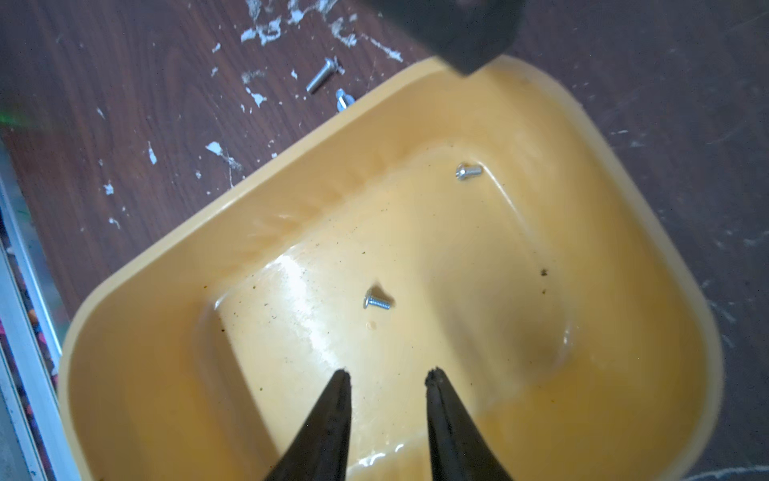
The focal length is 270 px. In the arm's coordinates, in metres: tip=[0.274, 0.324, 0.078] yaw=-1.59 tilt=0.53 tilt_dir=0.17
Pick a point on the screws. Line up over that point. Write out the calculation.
Screws: at (378, 302)
Going straight down, the gripper lands at: (398, 331)
Gap right in the image ~ -0.012 m
Gap up in the image ~ 0.017 m
Image right, in the arm's axes = (cos(yaw), sin(yaw)) = (cos(-1.59), sin(-1.59)) = (-0.019, -1.000)
Image up, in the arm's axes = (-sin(yaw), cos(yaw)) = (1.000, -0.019)
Move = gap right * image right + gap up * image up = -0.012 * (-0.019, -1.000) + 0.017 * (1.000, -0.019) = (0.017, 0.012) m
New position = tip + move = (0.274, 0.324) + (0.017, 0.012) = (0.291, 0.336) m
Length of the move = sqrt(0.017**2 + 0.012**2) = 0.021 m
Lined up before moving (within 0.02 m)? 0.021 >= 0.02, so no
